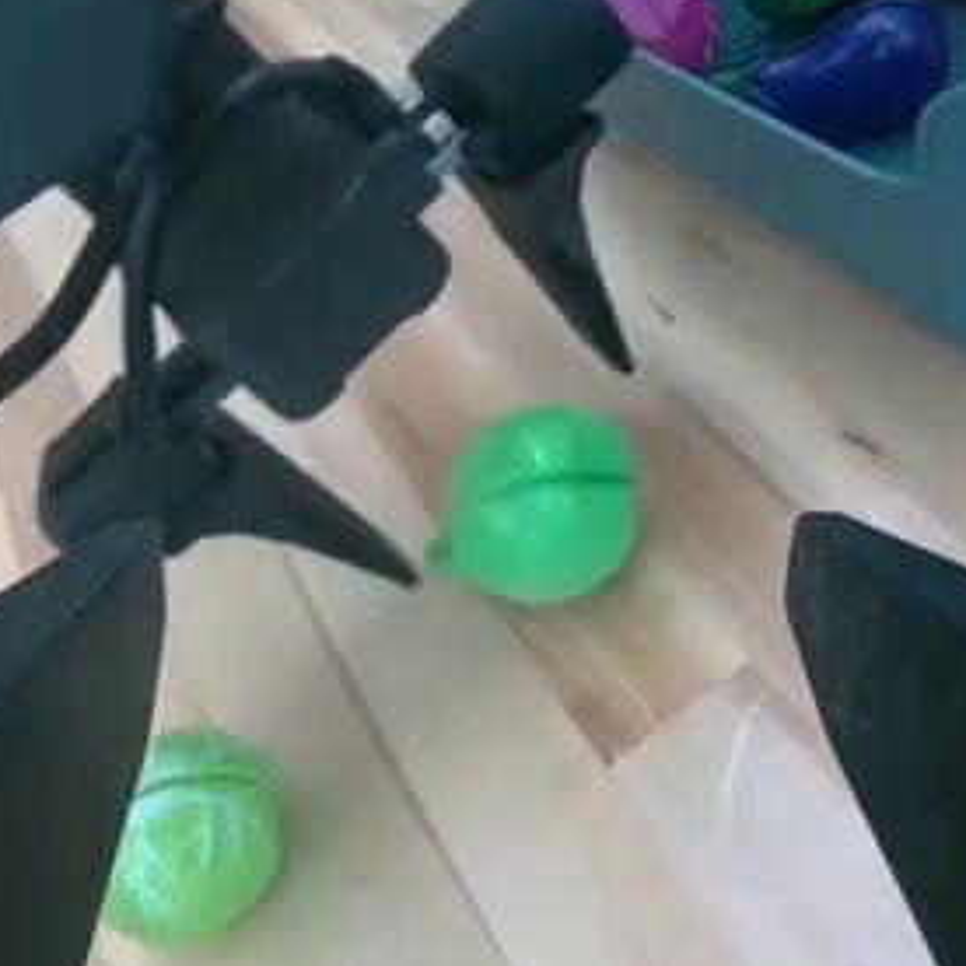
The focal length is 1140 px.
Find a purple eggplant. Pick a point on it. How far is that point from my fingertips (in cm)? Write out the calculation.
Where the fingertips would meet: at (483, 560), depth ≈ 10.9 cm
Purple eggplant: at (845, 82), depth ≈ 33.9 cm
Ahead = object depth - fingertip depth = 33.9 - 10.9 = 23.0 cm
Right of the fingertips ≈ 13.1 cm
Down from the fingertips ≈ -10.3 cm
Distance = √(ahead² + right² + down²) = √(23.0² + 13.1² + (-10.3)²) = 28.4 cm
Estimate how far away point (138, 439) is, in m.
0.269
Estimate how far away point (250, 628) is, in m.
0.345
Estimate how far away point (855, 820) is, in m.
0.240
